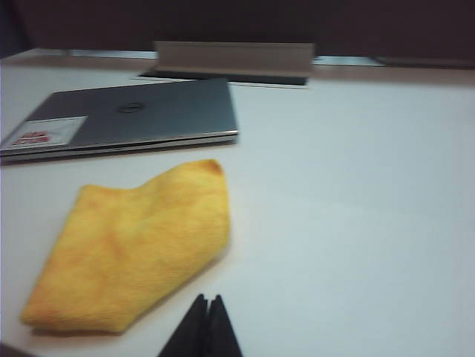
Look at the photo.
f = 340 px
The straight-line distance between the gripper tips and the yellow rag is 0.190 meters.
